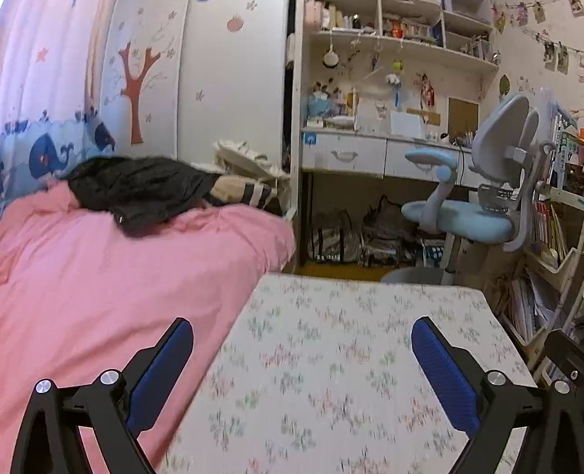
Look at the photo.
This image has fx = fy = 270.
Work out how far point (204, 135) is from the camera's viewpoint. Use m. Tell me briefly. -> The camera is separated from point (204, 135) by 1.284 m.
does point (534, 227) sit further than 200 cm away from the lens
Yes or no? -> no
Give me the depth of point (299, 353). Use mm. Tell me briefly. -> Seen from the camera, point (299, 353) lies at a depth of 378 mm.
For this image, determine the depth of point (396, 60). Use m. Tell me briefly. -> Looking through the camera, point (396, 60) is about 1.388 m away.
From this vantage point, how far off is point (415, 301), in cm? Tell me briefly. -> The distance between the lens and point (415, 301) is 50.6 cm.
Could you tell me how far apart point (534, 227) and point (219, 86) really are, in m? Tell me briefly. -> Measured point to point, point (534, 227) and point (219, 86) are 1.562 m apart.
